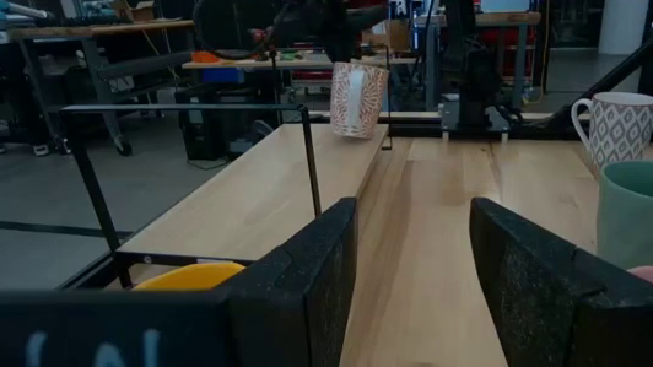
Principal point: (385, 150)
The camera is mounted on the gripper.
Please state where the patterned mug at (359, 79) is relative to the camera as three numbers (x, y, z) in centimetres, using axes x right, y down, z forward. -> [-3.8, -10.4, 57.9]
